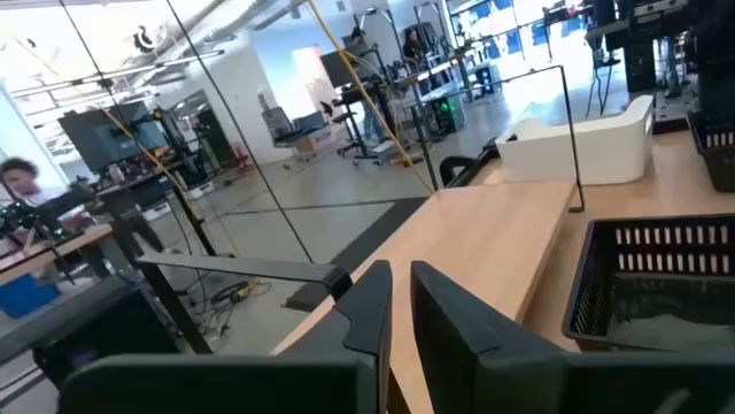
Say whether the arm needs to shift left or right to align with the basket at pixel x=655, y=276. Right.
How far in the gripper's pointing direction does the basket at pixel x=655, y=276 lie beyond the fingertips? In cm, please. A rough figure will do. 19 cm.
